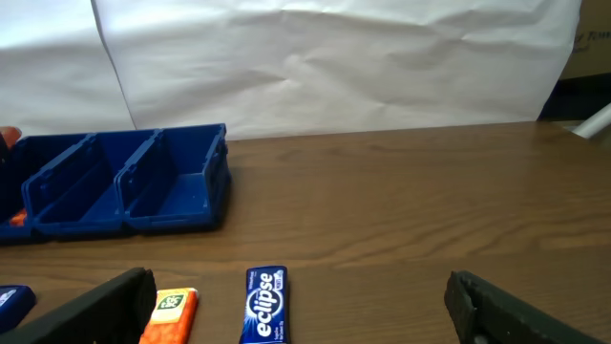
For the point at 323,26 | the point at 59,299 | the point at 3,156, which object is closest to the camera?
the point at 59,299

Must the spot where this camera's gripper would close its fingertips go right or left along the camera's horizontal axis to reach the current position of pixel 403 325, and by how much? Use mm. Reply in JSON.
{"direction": "right", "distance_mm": 81}

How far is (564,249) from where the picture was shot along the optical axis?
0.321m

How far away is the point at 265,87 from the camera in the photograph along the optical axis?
559mm

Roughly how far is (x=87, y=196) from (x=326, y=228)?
0.322 meters

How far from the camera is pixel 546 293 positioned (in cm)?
27.8

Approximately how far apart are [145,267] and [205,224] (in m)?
0.074

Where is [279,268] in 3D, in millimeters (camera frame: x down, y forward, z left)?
(85, 286, 24)

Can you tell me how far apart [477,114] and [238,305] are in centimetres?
55.6

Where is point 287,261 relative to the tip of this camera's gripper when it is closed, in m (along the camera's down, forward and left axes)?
(0.060, 0.227, 0.019)

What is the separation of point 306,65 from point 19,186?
44.9cm

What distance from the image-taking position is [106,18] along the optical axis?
497 millimetres

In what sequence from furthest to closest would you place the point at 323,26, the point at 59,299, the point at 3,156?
the point at 323,26 → the point at 3,156 → the point at 59,299

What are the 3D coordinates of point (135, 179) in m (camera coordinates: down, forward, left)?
(0.004, 0.361, 0.199)

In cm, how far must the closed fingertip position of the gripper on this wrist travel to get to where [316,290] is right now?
21.1

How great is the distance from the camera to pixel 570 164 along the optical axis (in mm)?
463

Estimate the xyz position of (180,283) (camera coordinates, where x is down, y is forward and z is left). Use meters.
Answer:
(0.106, 0.306, 0.123)

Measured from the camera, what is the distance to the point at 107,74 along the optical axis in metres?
0.545

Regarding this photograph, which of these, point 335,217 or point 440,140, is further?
point 440,140

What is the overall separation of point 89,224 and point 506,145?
2.032 ft

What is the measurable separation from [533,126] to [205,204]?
60.2 cm

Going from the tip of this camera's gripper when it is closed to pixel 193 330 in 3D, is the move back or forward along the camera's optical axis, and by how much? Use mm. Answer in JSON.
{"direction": "forward", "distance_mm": 165}

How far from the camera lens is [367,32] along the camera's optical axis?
1.696 feet

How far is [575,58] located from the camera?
0.609 m

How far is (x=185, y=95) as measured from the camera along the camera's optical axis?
22.12 inches
